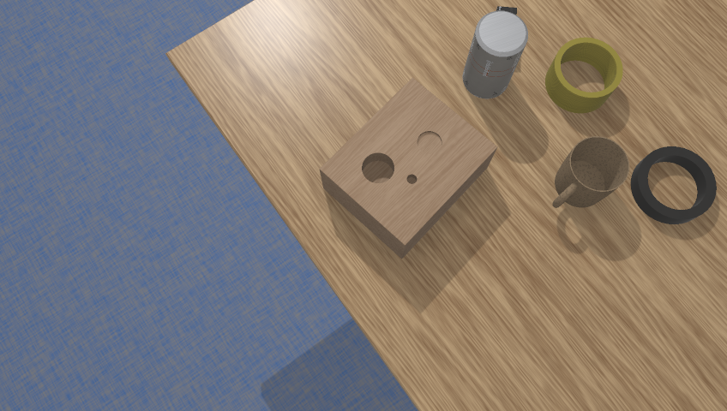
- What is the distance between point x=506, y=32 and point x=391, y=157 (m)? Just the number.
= 0.21
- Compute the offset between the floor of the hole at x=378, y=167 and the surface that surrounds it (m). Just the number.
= 0.03
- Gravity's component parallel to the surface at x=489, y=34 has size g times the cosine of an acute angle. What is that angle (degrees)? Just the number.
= 90
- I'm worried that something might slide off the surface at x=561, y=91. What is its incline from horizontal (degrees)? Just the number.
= 89
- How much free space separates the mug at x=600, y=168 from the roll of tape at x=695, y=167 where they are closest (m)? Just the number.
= 0.03
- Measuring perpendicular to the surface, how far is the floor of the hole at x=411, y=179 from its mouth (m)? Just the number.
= 0.01
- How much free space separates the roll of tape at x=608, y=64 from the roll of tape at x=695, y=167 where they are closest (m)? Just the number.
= 0.09
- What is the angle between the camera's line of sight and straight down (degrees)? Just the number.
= 17
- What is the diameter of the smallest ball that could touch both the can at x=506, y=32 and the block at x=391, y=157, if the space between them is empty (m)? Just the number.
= 0.07
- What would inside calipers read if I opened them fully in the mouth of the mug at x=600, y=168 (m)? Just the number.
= 0.07
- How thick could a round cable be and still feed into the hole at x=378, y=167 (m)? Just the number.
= 0.04
